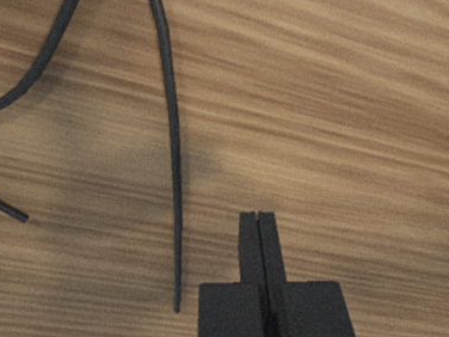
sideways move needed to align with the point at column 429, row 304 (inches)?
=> right: 5.2
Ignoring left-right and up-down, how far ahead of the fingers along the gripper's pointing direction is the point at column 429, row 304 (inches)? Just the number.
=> 1.9
